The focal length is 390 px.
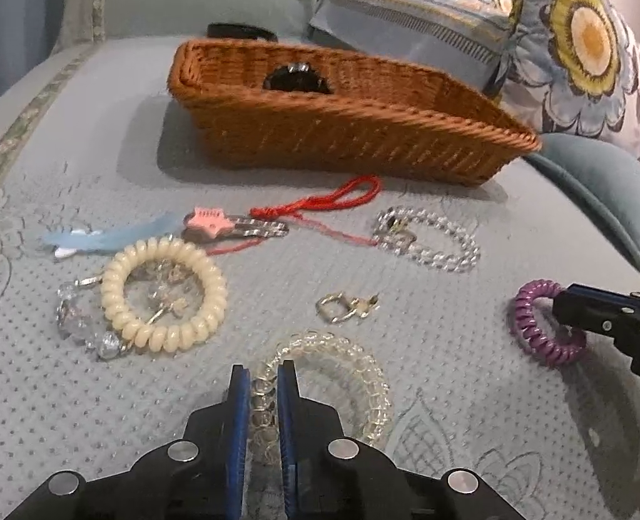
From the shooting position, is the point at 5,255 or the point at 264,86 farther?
the point at 264,86

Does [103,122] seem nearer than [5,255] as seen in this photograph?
No

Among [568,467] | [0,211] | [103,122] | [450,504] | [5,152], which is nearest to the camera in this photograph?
[450,504]

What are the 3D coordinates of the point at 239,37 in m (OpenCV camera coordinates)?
(-0.192, -0.593, 0.880)

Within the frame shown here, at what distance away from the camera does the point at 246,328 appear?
0.155 m

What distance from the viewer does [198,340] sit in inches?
5.60

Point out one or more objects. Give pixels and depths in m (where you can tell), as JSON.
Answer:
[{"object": "purple bracelet", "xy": [532, 318]}, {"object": "brown wicker basket", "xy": [391, 129], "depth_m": 0.240}, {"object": "clear coil bracelet", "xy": [353, 367]}, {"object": "cream coil bracelet", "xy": [164, 293]}, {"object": "pink star charm", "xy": [210, 224], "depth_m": 0.186}, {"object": "small gold clasp", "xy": [343, 305], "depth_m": 0.177}]

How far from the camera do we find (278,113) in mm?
213

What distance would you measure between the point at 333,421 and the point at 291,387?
1.9 cm

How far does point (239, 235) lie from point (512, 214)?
0.750ft

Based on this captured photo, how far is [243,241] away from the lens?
19.7 centimetres

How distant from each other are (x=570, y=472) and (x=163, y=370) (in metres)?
0.183

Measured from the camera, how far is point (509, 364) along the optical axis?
16.8 centimetres

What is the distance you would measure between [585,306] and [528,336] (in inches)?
1.47

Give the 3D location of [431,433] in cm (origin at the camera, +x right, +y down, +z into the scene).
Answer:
(4.5, 6.6, 13.5)

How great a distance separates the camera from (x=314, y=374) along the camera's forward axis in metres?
0.144

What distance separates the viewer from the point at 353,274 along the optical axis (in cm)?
19.4

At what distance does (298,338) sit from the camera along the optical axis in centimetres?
14.8
